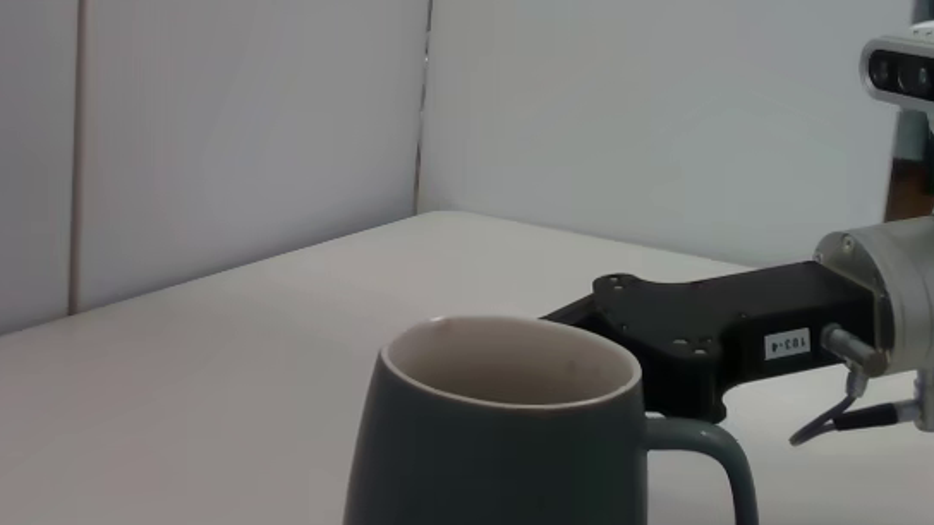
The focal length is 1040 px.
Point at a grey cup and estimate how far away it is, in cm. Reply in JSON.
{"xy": [507, 438], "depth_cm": 27.2}
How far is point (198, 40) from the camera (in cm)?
65.0
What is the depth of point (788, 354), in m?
0.381
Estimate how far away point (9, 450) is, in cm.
42.9
